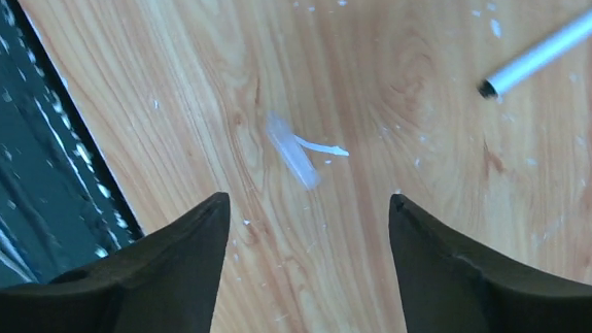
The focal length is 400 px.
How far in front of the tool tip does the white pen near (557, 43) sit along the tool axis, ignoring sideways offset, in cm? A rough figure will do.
8 cm

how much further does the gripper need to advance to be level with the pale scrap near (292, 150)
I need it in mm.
57 mm

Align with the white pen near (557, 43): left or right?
Right

